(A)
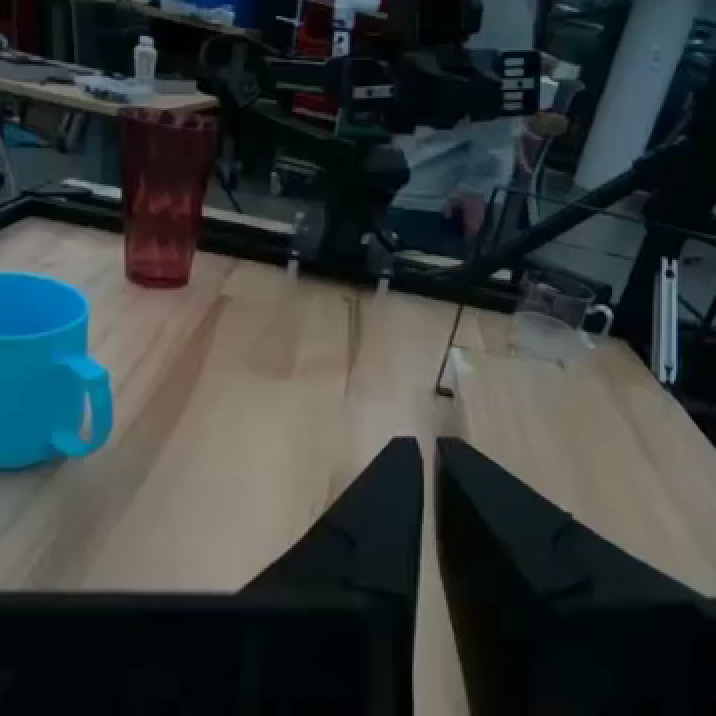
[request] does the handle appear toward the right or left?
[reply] Left
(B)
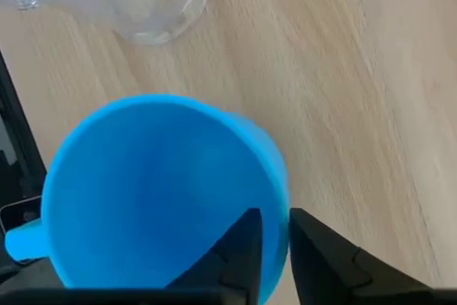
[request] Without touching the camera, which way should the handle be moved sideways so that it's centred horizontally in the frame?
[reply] Right
